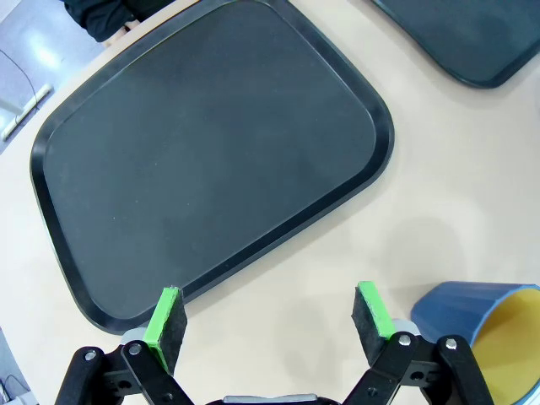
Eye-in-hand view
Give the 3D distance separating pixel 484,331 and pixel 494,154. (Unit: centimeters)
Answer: 16.8 cm
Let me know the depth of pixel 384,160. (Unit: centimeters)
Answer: 23.6 cm
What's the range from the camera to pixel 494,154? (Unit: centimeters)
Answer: 24.0 cm
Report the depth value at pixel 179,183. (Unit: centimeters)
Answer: 26.6 cm
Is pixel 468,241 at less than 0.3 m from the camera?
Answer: Yes
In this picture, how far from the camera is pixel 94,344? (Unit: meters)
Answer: 0.259 m
